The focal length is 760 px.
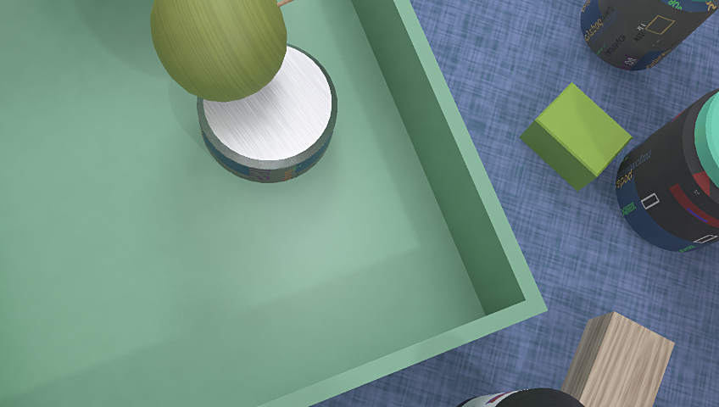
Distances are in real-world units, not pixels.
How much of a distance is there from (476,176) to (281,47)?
129mm

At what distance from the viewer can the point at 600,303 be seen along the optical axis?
486 millimetres

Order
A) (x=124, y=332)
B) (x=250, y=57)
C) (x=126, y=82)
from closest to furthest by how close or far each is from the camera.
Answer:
(x=250, y=57)
(x=124, y=332)
(x=126, y=82)

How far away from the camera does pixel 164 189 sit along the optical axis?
1.536ft

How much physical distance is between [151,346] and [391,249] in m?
0.15

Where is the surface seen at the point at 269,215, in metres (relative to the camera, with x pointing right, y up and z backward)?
(-0.056, -0.008, -0.472)

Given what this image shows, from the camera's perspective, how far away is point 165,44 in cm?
39.4

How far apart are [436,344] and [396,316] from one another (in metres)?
0.08

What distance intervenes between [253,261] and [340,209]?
64 mm

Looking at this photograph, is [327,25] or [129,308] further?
[327,25]

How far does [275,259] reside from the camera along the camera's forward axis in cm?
46.4

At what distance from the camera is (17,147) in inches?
18.26

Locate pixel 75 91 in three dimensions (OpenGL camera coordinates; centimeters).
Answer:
(-17.9, 7.1, -47.9)

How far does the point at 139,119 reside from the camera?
47.9 cm

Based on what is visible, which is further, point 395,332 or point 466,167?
point 395,332

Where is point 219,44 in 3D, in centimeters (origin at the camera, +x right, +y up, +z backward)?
(-7.2, 8.1, -38.7)

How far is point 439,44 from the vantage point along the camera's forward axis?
1.722ft

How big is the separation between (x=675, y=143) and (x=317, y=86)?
21.2cm

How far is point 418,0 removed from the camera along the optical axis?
1.747ft

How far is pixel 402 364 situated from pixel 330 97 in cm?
17.0

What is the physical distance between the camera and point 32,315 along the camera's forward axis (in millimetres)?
437

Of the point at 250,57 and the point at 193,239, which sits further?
the point at 193,239

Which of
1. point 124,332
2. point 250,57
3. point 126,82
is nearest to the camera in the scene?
point 250,57
